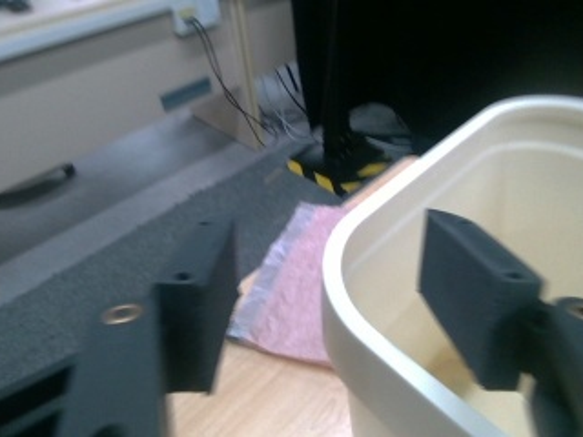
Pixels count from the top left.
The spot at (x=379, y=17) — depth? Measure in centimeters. 143.2cm
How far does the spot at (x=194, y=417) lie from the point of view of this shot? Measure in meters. 0.385m
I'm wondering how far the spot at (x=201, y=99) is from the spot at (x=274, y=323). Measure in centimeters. 125.4cm
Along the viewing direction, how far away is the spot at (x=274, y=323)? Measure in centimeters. 45.4cm
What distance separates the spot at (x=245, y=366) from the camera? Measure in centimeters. 42.1cm
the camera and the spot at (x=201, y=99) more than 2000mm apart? No
